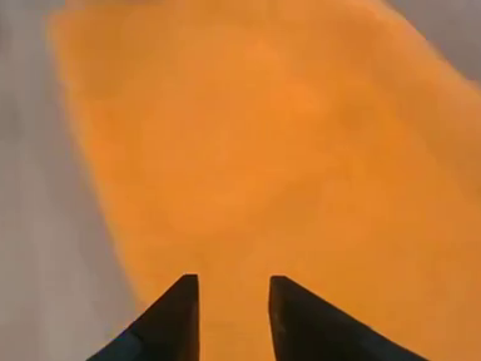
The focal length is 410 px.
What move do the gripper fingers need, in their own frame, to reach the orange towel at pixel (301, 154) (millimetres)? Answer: Shift 38 millimetres to the right, 15 millimetres up and 118 millimetres forward.
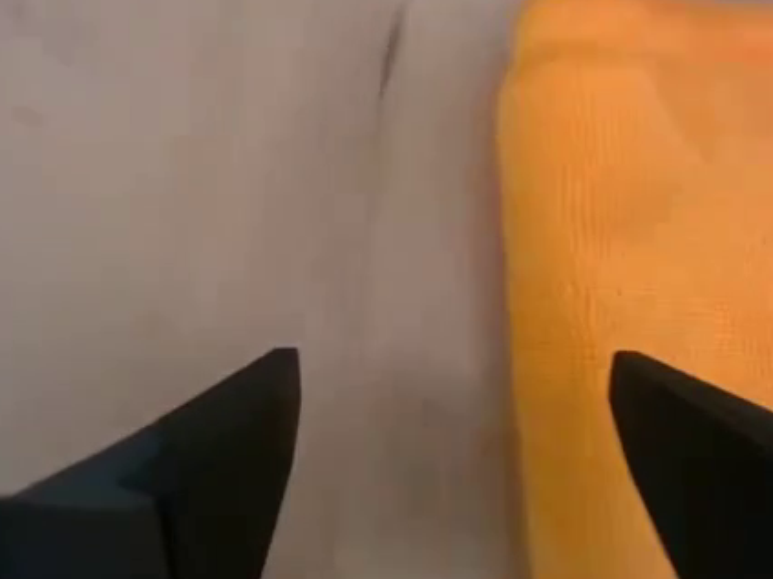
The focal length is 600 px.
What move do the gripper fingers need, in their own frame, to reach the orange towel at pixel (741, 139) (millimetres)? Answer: Shift 79 millimetres to the right, 38 millimetres up and 63 millimetres forward.
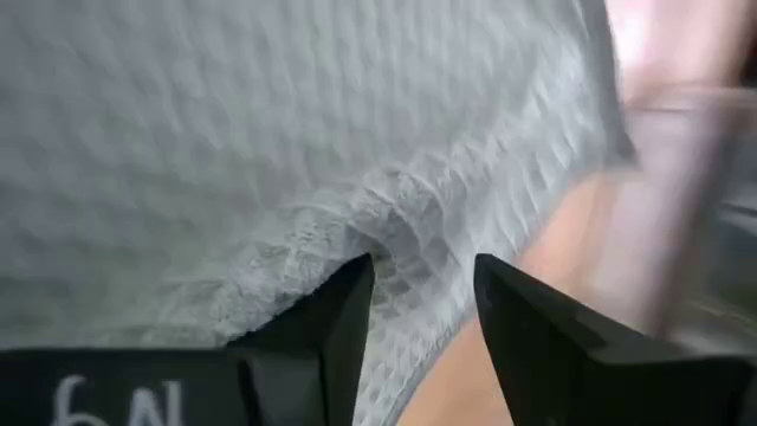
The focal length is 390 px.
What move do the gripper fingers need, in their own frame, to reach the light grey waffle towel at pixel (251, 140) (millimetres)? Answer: Shift 35 millimetres to the left, 43 millimetres up and 21 millimetres back.
